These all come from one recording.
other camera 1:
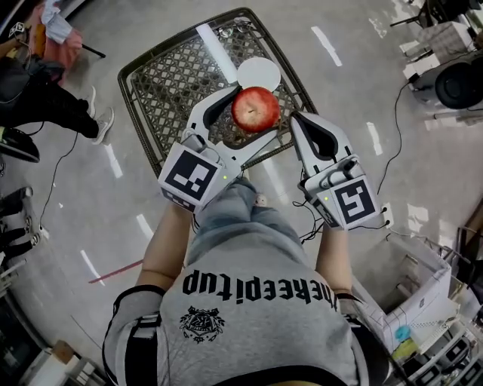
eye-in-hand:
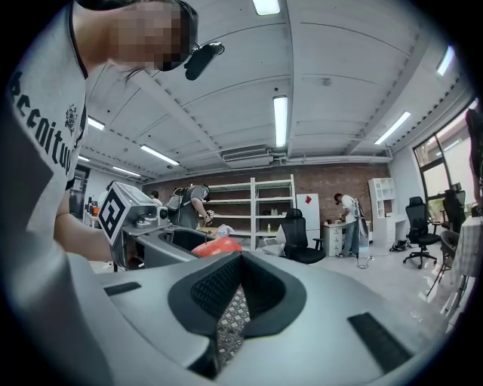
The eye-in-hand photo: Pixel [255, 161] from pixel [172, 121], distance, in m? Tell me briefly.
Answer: Estimated: 2.10 m.
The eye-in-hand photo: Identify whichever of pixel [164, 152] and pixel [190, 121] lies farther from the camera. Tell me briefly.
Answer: Pixel [164, 152], it's more distant.
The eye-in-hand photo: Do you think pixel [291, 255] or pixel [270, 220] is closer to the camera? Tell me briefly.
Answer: Pixel [291, 255], I think.
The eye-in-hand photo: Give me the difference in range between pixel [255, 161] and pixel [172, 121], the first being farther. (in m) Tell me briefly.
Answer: Looks like 1.17 m.
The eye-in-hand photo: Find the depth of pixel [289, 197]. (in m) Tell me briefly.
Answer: Around 2.37 m.
